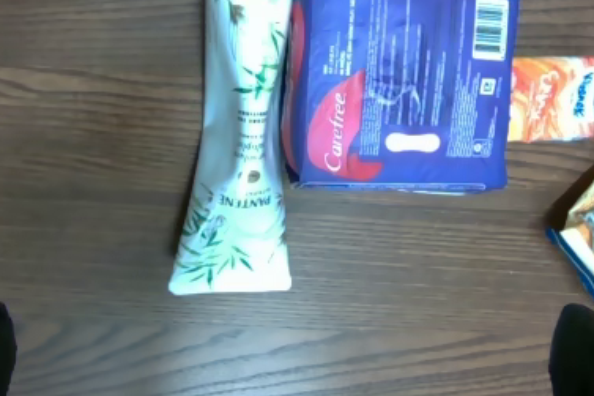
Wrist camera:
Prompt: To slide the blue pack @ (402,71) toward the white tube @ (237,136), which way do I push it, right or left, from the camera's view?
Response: Left

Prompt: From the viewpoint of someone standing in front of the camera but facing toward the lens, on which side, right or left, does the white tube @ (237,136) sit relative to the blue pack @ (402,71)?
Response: Right

